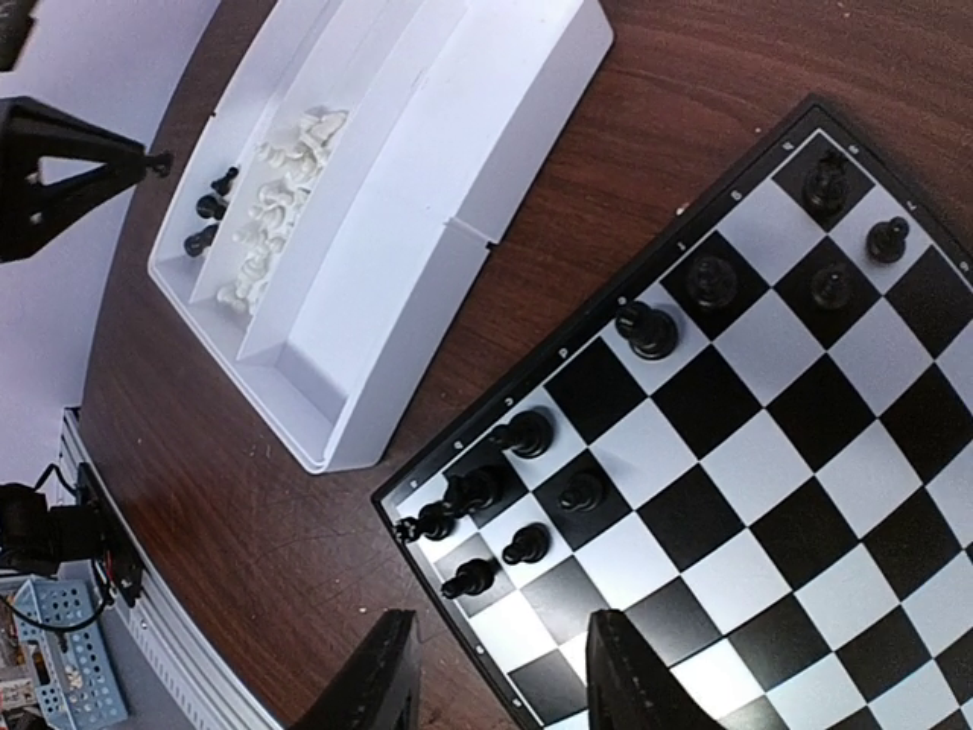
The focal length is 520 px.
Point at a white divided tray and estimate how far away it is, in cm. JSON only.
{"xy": [458, 92], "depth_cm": 26.5}
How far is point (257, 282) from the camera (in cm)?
32.7
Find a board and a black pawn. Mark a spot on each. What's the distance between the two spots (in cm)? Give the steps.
Board: pixel (779, 531), depth ≈ 16.3 cm
Black pawn: pixel (525, 437), depth ≈ 20.2 cm
Difference in the image plane ≈ 9.8 cm
Depth difference = 20.2 − 16.3 = 3.9 cm
Total distance = √(difference in the image plane² + depth difference²) = √(9.8² + 3.9²) = 10.5 cm
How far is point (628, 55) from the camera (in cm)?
22.2
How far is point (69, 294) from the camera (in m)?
0.492
